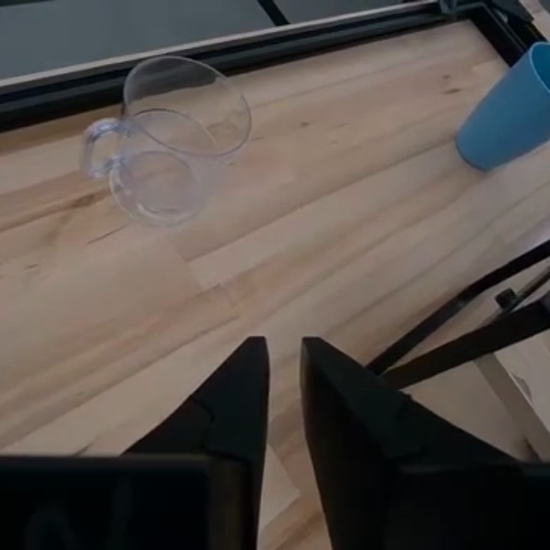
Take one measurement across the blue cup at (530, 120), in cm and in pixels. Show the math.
Real size ~ 6.6 cm
Endpoints: (496, 86), (549, 139)
Size in the image = sqrt((549 - 496)**2 + (139 - 86)**2) = 75 px
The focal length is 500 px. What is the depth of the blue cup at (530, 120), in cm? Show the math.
Depth = focal length * real size / size in the image = 500 * 6.6 / 75 = 44.0 cm
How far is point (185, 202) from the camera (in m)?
0.344
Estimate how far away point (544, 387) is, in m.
0.199
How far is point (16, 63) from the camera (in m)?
1.340
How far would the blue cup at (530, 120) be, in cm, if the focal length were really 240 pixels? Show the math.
Depth = focal length * real size / size in the image = 240 * 6.6 / 75 = 21.1 cm
